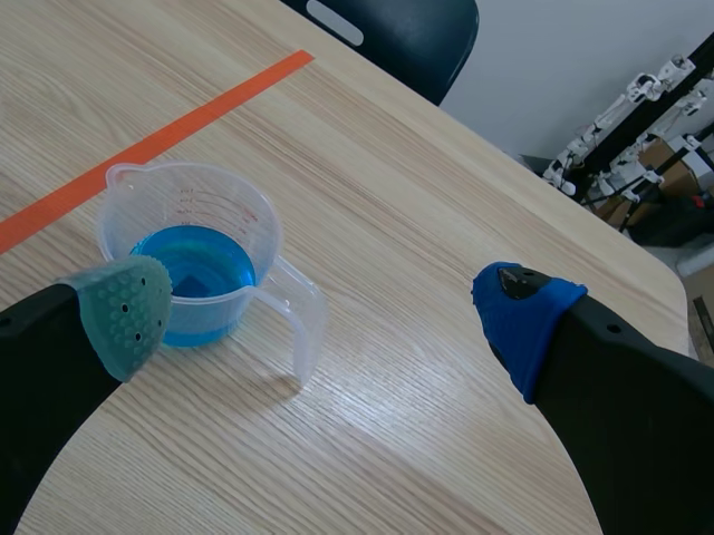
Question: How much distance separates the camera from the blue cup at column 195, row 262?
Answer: about 295 millimeters

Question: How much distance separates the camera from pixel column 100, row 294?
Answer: about 92 millimeters

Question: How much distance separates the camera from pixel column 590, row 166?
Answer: about 1750 millimeters

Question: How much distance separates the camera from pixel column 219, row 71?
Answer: about 435 millimeters

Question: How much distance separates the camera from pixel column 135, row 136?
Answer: about 356 millimeters

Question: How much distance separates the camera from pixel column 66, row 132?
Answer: about 334 millimeters

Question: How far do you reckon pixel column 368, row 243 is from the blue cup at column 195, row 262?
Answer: about 150 millimeters

